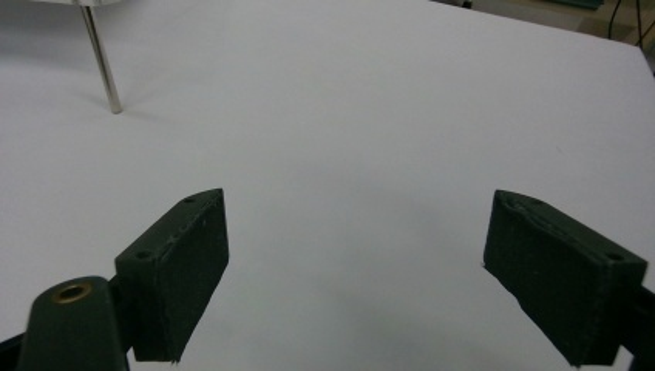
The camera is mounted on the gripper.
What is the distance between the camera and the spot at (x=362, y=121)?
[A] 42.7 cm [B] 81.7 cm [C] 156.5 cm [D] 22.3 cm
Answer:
D
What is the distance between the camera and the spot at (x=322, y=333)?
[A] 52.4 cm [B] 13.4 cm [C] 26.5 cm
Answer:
B
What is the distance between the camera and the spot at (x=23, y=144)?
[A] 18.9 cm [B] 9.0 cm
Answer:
A
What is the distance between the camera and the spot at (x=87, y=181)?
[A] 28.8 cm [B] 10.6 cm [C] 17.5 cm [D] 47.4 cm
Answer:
C
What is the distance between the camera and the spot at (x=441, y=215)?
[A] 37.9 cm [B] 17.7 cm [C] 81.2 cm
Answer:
B
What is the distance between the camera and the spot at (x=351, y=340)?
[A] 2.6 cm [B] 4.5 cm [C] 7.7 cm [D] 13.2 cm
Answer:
D
